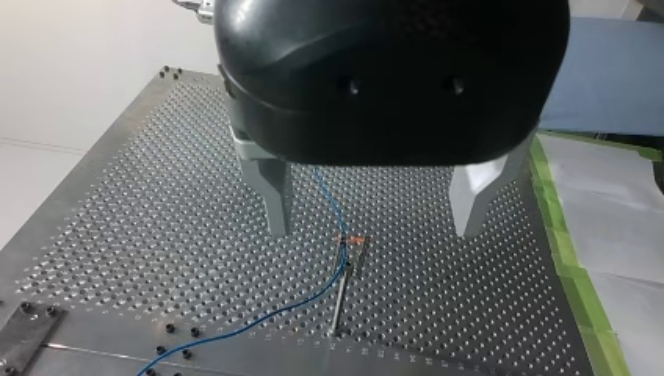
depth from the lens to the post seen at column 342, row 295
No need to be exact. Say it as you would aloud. Twenty-three inches
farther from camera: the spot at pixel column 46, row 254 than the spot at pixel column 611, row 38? No
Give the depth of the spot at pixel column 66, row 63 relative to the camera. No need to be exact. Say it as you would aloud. Sixty-four inches
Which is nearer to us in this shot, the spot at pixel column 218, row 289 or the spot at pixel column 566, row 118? The spot at pixel column 218, row 289
